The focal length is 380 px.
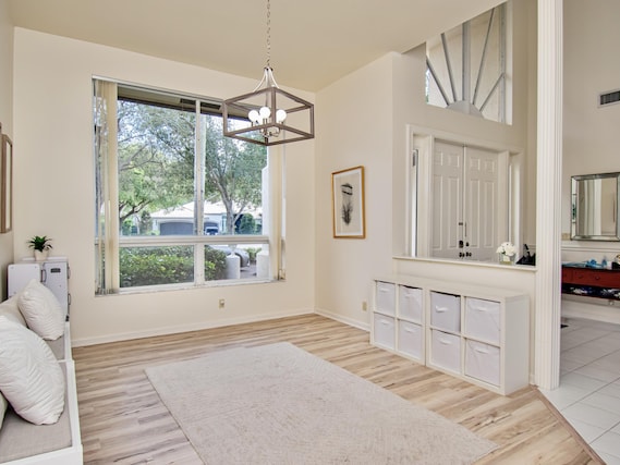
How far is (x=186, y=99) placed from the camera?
4874mm

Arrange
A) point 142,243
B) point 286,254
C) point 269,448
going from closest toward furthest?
1. point 269,448
2. point 142,243
3. point 286,254

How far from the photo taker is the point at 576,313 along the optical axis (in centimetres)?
559

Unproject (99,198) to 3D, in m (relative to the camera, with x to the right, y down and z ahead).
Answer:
(-2.39, -0.38, 4.28)

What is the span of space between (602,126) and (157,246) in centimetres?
620

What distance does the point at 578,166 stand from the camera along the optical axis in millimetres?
5559

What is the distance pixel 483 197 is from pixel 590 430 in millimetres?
3579

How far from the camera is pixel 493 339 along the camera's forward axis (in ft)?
10.0

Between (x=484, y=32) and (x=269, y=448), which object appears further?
(x=484, y=32)

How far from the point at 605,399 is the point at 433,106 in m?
3.52

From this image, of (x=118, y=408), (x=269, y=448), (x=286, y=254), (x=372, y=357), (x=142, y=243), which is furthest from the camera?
(x=286, y=254)

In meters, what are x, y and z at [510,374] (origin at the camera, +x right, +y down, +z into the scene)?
(1.58, 1.12, 3.02)

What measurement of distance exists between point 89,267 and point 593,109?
272 inches

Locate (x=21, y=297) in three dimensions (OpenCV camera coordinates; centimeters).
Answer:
(-206, 47, 269)

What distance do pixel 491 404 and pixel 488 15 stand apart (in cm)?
561

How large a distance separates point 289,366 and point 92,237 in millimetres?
2618

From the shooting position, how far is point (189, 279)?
4.91 metres

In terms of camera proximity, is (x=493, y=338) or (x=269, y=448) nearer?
(x=269, y=448)

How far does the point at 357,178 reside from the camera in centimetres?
495

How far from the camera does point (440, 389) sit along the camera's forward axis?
3069mm

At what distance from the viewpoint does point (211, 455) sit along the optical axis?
2.13 metres

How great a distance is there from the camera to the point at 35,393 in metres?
1.56

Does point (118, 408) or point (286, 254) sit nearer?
point (118, 408)
